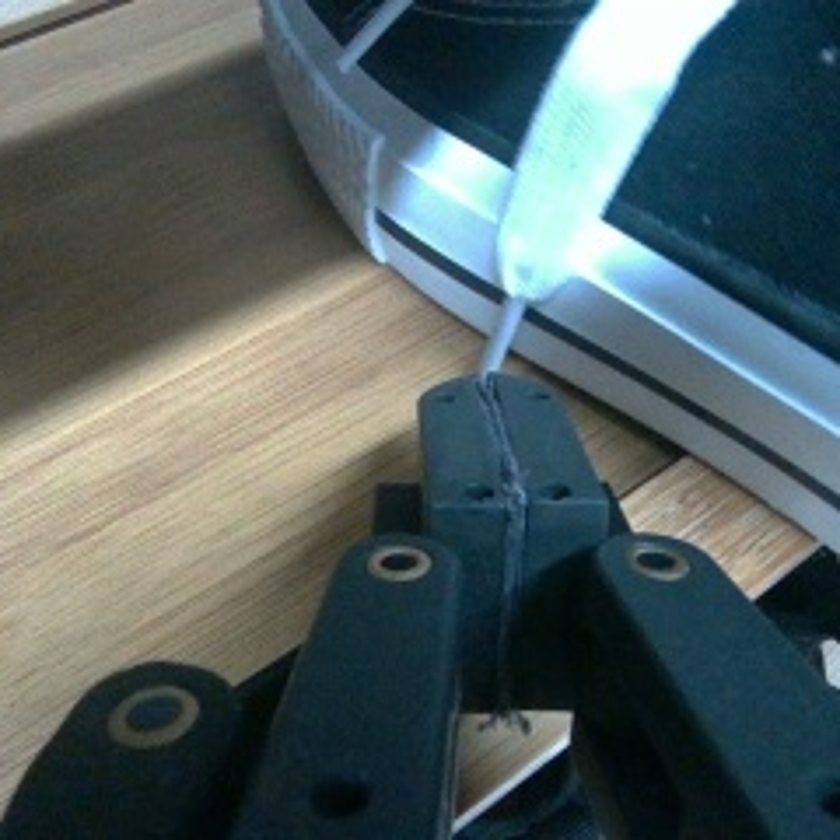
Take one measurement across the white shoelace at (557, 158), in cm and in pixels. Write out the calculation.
Real size: about 1.4 cm
Endpoints: (525, 141), (613, 190)
Size in pixels = sqrt((613 - 525)^2 + (190 - 141)^2) = 101 px
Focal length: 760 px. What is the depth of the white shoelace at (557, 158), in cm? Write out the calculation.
Distance from the camera = focal length * real size / size in pixels = 760 * 1.4 / 101 = 10.5 cm
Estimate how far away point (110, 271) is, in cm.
14.4
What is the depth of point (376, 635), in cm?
6.1
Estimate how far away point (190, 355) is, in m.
0.131
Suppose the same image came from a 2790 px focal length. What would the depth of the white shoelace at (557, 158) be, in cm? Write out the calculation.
Distance from the camera = focal length * real size / size in pixels = 2790 * 1.4 / 101 = 38.7 cm
